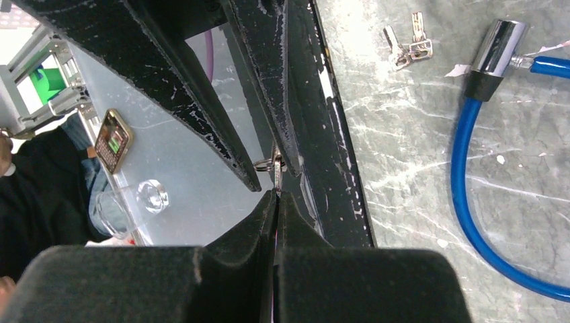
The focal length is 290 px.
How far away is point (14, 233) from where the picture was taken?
719 millimetres

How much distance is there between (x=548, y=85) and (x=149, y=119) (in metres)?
0.523

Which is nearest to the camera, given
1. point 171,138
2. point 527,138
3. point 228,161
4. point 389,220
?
point 228,161

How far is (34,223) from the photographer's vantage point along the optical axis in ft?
2.460

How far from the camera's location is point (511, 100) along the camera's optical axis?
0.242 metres

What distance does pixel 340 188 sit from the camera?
353 mm

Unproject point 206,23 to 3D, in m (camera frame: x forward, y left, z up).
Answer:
(0.130, 0.038, 0.061)

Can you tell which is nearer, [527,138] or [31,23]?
[527,138]

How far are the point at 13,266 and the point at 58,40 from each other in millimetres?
559

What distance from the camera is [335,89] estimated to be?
12.52 inches

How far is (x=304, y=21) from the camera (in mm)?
309

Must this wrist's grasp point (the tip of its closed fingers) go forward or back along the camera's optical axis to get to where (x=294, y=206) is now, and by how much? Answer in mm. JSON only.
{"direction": "back", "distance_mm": 32}

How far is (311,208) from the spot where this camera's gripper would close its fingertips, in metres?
0.238

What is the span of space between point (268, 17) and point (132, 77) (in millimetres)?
44

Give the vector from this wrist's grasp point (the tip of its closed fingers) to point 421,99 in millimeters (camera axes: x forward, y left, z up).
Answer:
(127, -131, 76)

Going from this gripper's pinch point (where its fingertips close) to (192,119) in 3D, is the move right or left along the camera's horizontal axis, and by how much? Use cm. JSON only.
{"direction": "left", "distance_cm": 2.9}

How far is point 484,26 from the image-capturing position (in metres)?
0.235

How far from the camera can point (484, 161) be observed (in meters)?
0.266

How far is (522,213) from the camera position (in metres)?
0.264

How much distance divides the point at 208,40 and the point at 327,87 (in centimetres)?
17.5

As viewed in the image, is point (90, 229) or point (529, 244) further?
point (90, 229)

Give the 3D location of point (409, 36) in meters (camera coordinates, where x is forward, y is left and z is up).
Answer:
(0.264, -0.109, 0.113)

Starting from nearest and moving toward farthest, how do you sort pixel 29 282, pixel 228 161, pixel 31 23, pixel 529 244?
pixel 29 282
pixel 228 161
pixel 529 244
pixel 31 23

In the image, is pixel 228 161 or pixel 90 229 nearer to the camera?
pixel 228 161

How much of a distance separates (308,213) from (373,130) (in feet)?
0.464

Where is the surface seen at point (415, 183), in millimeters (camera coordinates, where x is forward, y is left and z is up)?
(306, -131, -24)

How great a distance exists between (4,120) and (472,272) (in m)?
0.998
